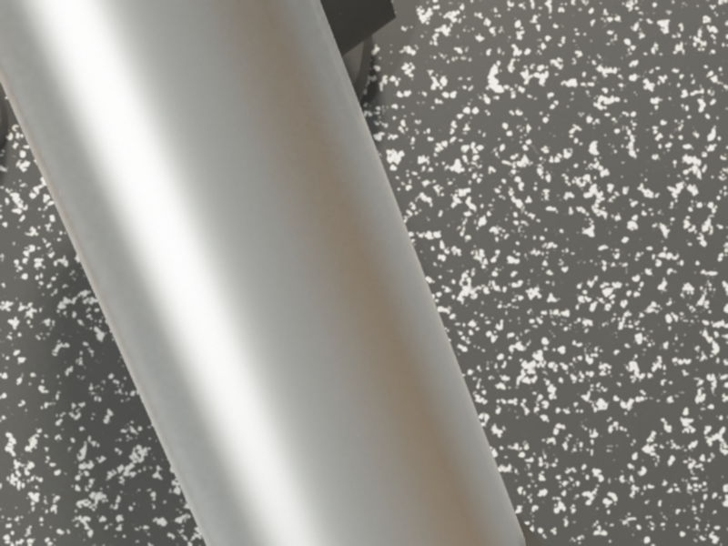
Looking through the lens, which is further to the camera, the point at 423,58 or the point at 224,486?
the point at 423,58

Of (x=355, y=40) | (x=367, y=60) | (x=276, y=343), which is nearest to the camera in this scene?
(x=276, y=343)

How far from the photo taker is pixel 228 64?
461 mm

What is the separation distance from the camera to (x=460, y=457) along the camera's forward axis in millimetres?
514

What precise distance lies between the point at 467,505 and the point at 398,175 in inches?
15.79

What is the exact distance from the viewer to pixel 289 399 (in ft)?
1.593

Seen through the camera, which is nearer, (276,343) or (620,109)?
(276,343)

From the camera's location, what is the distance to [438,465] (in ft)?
1.658

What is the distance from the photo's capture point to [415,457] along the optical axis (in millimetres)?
501

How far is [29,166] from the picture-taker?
898mm

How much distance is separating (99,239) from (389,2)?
301 mm

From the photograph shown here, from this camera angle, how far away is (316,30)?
0.483m

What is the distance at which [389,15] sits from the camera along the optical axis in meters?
0.769

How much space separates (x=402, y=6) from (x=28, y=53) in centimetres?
45.6

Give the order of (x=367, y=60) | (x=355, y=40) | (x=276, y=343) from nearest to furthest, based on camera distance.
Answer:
(x=276, y=343)
(x=355, y=40)
(x=367, y=60)

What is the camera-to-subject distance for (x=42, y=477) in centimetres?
89.1

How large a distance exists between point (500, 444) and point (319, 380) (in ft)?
1.373

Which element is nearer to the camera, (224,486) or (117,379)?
(224,486)

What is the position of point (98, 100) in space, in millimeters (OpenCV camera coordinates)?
(-64, -42, 462)

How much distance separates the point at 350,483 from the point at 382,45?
1.441 ft

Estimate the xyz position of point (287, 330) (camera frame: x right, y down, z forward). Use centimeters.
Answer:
(-1.9, 1.5, 48.0)

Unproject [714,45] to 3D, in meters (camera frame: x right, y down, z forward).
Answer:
(0.166, -0.107, 0.904)

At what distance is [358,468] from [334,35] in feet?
0.968
